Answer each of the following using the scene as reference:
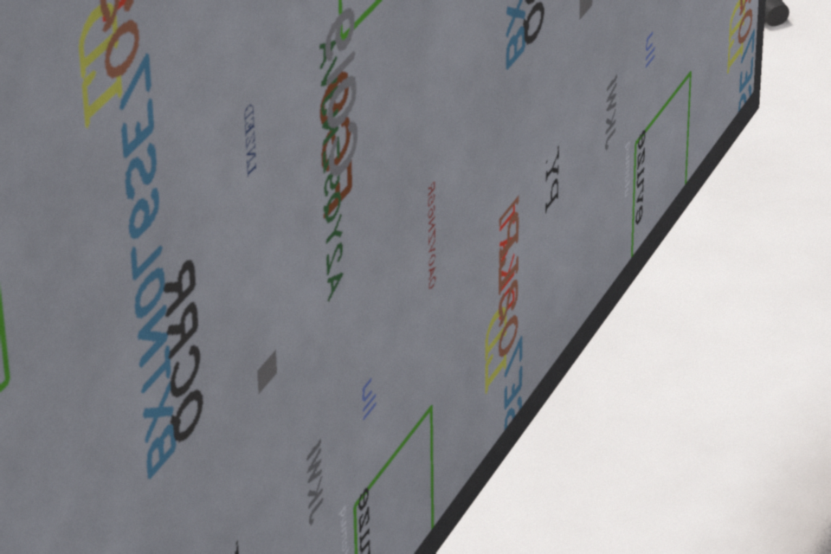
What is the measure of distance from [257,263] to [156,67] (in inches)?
3.02

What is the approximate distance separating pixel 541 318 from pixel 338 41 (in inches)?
7.38

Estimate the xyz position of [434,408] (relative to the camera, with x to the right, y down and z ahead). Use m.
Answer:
(0.005, 0.033, 0.780)

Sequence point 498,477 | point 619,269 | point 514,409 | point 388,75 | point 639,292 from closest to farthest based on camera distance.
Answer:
point 388,75, point 514,409, point 619,269, point 498,477, point 639,292

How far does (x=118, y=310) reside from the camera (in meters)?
0.603

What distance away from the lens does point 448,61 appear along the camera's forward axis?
0.734 metres

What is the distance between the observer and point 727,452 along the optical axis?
1.060 m

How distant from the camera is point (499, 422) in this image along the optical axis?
829 millimetres

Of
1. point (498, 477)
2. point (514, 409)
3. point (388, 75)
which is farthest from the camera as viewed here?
point (498, 477)

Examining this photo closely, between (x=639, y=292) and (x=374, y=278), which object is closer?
(x=374, y=278)

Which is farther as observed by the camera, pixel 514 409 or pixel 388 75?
pixel 514 409

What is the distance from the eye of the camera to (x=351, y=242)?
0.704 metres

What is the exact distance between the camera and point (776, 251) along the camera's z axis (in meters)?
1.163

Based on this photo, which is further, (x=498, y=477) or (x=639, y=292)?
(x=639, y=292)

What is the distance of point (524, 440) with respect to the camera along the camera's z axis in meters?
1.067

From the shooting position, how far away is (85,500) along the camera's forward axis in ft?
1.999

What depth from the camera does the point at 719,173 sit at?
3.968 feet

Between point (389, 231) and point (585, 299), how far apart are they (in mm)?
159

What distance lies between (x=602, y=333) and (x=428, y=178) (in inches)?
15.28

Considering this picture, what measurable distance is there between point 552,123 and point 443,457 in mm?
93

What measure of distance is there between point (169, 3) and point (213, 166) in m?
0.047

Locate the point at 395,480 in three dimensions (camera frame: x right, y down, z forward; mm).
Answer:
(-5, 51, 766)

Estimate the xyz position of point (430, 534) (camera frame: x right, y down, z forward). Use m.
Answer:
(0.004, 0.067, 0.800)
